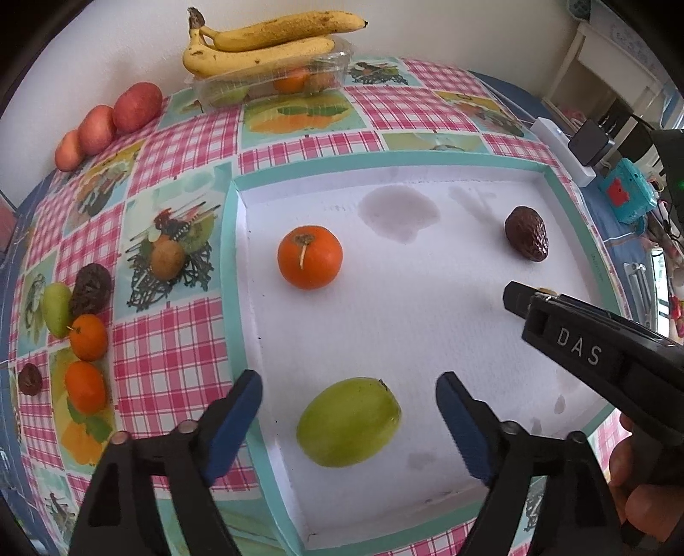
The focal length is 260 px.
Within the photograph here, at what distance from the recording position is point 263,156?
188mm

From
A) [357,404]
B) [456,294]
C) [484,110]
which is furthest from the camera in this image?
[484,110]

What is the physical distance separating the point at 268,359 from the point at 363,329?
0.057 metres

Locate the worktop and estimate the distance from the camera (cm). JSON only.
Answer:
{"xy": [171, 334], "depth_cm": 14.5}

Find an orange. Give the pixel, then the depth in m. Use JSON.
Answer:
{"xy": [310, 257], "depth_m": 0.130}

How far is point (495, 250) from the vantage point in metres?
0.174

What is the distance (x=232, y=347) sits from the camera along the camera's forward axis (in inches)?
4.66

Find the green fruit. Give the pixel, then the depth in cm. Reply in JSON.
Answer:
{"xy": [349, 421], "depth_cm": 10.3}

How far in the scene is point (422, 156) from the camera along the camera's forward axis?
168 millimetres

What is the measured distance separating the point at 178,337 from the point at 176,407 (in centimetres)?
4.6

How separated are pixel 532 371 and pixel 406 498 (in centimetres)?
12.0

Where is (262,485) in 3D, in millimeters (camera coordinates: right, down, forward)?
(-40, 88, 98)

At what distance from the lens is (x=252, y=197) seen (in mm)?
166

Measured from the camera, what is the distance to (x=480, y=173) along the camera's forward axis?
19.0 centimetres

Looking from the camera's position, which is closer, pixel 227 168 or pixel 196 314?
pixel 196 314

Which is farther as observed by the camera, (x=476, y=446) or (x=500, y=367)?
(x=500, y=367)

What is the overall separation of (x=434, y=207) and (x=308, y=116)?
0.152 metres

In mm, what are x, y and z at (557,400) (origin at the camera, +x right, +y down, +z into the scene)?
(160, 75, 141)

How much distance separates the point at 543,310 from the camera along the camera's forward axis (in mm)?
80

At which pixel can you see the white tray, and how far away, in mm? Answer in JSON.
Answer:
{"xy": [428, 325], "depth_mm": 154}

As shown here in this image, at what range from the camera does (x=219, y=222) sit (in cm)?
17.2
